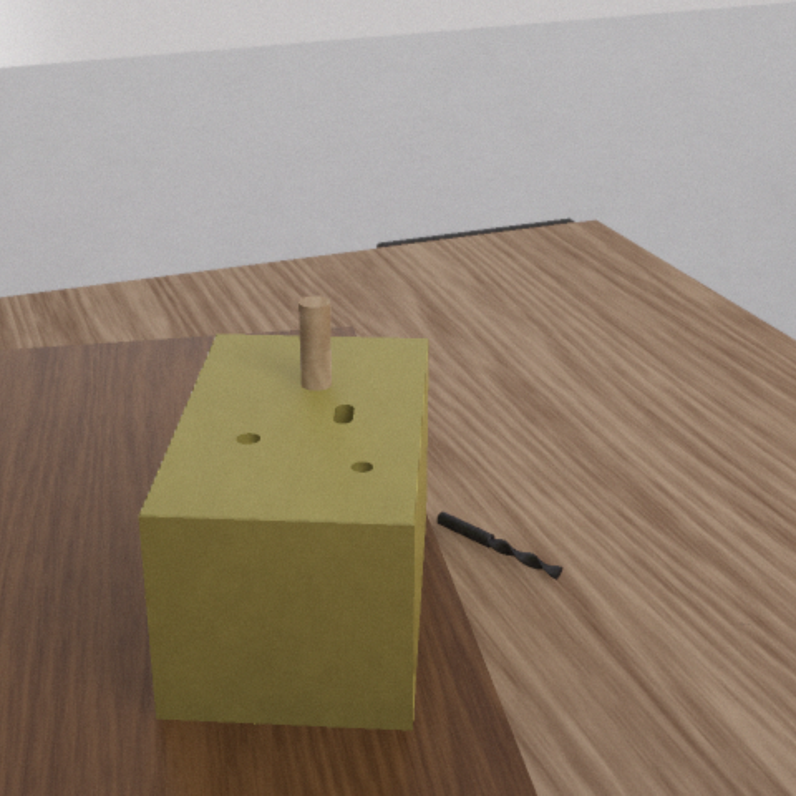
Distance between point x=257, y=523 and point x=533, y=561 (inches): 6 in
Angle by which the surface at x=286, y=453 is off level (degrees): 0°
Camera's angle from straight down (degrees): 64°
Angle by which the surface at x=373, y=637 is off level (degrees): 90°
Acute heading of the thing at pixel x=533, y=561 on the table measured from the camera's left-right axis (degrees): 43°
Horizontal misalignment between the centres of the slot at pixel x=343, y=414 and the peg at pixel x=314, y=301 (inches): 1 in
